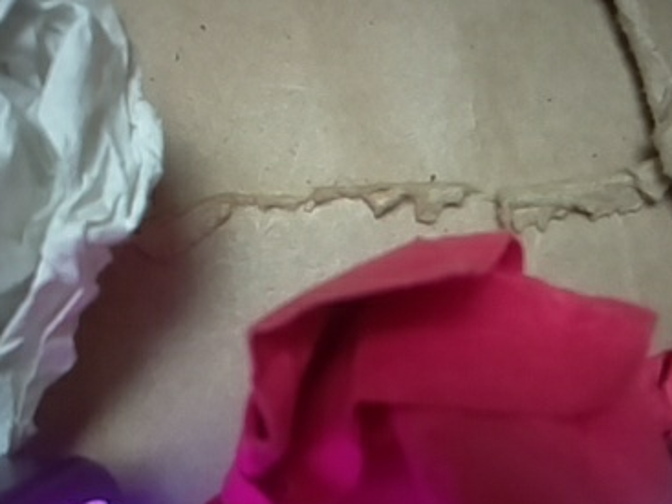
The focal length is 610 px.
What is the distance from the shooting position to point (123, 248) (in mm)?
75

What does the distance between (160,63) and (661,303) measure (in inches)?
2.93

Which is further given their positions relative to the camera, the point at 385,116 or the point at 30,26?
the point at 385,116

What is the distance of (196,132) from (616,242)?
0.058 meters

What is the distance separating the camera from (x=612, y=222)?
0.082m

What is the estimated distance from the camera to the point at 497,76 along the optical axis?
0.274 ft

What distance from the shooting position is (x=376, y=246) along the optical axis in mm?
78

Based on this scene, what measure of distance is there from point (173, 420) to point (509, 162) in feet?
0.180

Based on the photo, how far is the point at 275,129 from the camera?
0.079 meters

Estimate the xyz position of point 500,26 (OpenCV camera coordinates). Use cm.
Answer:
(2.3, -3.1, 8.4)

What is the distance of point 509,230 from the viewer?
0.080 m

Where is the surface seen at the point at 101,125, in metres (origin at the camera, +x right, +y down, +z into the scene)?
(-0.020, -0.011, 0.051)

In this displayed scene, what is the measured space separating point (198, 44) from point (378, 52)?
0.024 meters

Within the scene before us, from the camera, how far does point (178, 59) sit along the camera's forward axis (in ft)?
0.260

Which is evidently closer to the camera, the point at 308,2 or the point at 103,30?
the point at 103,30

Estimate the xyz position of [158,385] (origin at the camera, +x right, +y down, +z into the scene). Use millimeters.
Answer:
(-22, 16, 73)

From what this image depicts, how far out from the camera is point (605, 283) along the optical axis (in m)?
0.081

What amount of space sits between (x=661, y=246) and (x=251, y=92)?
0.060 meters

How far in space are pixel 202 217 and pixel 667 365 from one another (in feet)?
0.206

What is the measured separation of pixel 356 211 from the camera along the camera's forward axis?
79mm

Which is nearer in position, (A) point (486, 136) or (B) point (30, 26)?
(B) point (30, 26)
